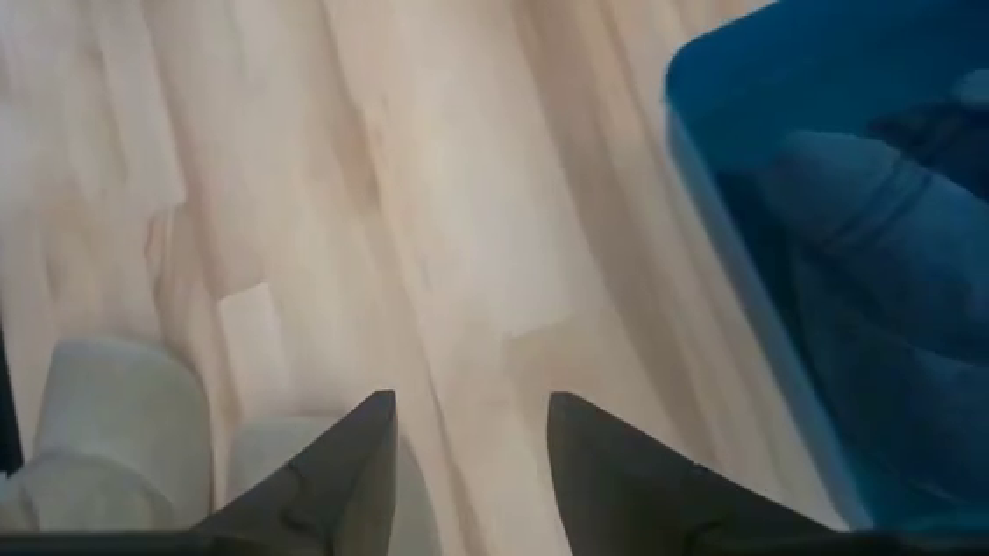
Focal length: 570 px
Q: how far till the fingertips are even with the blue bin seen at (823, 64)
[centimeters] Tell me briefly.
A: 22.7 centimetres or so.
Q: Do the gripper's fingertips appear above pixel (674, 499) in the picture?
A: Yes.
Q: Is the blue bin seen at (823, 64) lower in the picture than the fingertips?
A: No.
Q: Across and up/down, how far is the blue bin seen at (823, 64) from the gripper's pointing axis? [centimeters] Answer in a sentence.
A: Move the gripper 19.7 centimetres to the right and 7.7 centimetres up.
